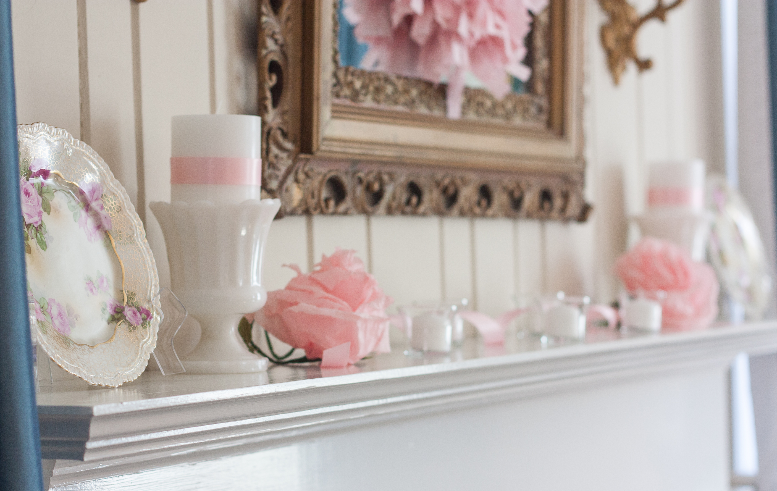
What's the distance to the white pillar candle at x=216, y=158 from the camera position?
959 millimetres
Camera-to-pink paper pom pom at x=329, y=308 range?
994 millimetres
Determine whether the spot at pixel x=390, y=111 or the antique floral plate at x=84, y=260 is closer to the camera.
The antique floral plate at x=84, y=260
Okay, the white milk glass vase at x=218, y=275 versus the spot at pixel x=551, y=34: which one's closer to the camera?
The white milk glass vase at x=218, y=275
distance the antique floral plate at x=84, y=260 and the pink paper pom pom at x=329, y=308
215 millimetres
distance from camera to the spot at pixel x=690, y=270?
1413 millimetres
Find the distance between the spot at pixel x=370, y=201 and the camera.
1207 millimetres
